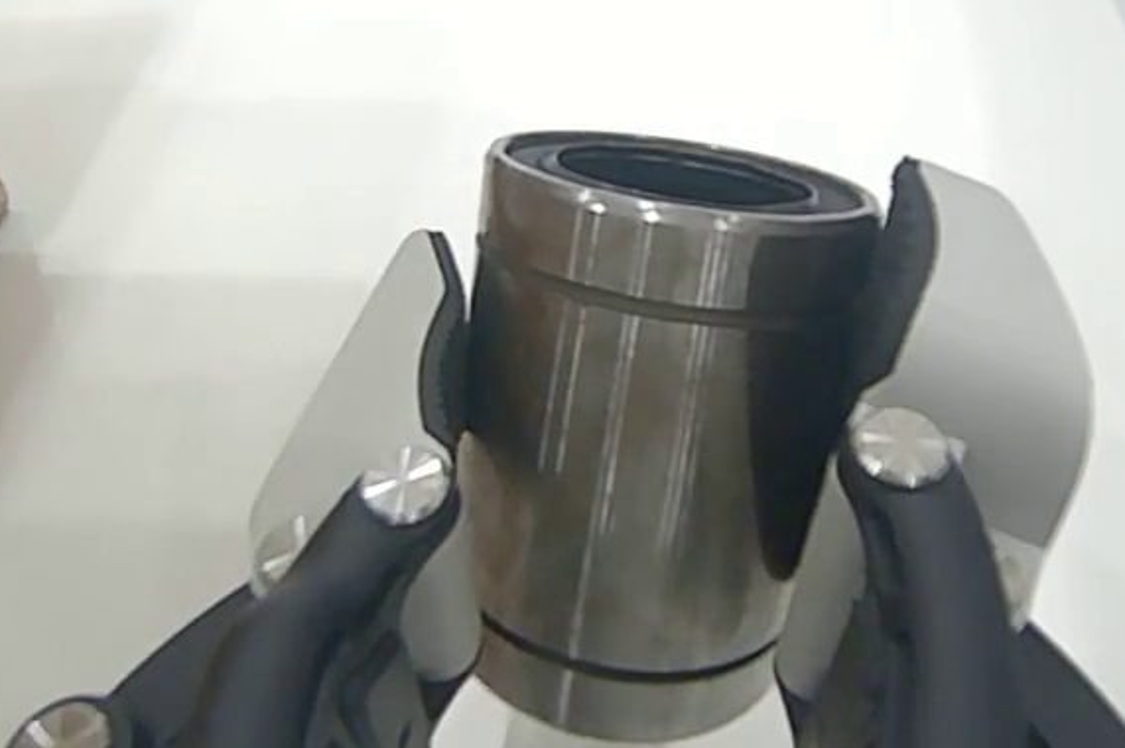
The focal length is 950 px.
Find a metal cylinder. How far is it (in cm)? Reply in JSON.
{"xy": [661, 298], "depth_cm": 9.4}
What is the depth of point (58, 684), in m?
0.18
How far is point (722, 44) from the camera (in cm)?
30.9
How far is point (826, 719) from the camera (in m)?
0.08
